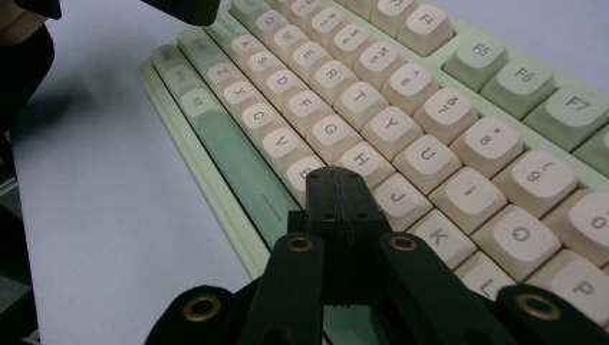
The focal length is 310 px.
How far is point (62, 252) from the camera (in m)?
0.16
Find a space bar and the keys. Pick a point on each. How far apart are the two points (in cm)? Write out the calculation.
Space bar: pixel (240, 163), depth ≈ 13.1 cm
Keys: pixel (431, 92), depth ≈ 12.2 cm
Difference across the image ≈ 8.1 cm
Depth difference = 13.1 - 12.2 = 0.9 cm
Distance = √(difference across the image² + depth difference²) = √(8.1² + 0.9²) = 8.1 cm
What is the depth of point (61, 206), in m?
0.17
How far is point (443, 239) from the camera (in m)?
0.10
